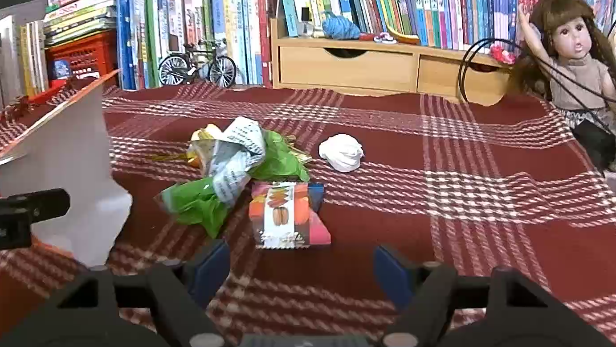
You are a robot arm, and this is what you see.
Q: Can you tell how far the snack packet near column 289, row 215 is from the camera (m)?
A: ~0.210 metres
Q: Is the doll near column 576, row 60 nearer to the camera than the model bicycle near column 197, row 65, or the other way round?
A: the doll
Q: 0.07 metres of clearance, enough for the white tissue ball near column 342, row 152? Reply YES or NO.
A: YES
Q: Which one is closer to the lens, the white tissue ball near column 342, row 152 or the carton near column 68, row 167, in this image?
A: the carton
